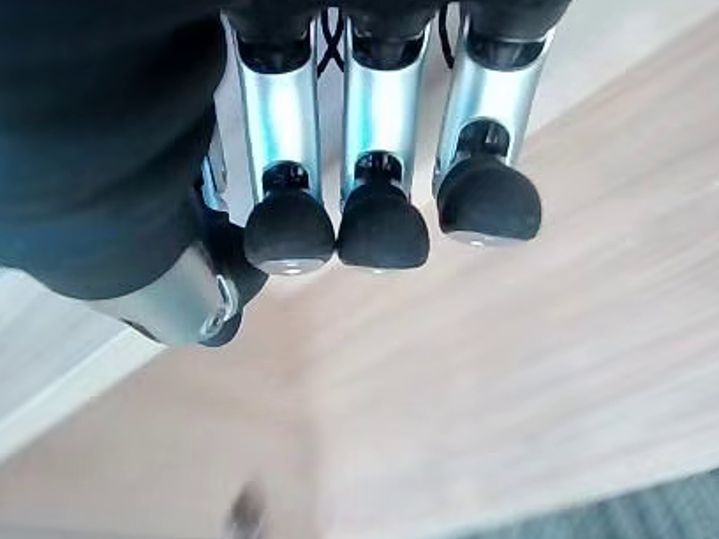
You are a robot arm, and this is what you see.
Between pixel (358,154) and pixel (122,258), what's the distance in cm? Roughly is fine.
Straight line: 7 centimetres.
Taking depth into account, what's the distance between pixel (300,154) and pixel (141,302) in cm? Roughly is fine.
I'd say 5 centimetres.
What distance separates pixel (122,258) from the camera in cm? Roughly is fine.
Looks like 8 centimetres.
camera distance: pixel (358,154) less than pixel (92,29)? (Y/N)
N
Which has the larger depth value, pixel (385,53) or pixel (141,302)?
I'd go with pixel (385,53).
